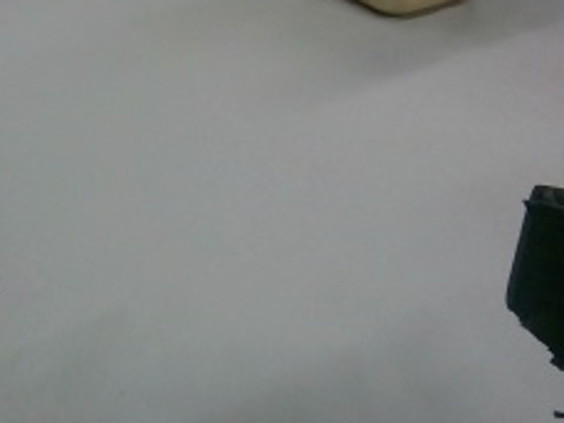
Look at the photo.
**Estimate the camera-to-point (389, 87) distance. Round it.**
Approx. 0.29 metres.

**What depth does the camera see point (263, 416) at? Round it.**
Approx. 0.16 metres.

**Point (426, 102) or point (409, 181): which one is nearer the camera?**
Point (409, 181).

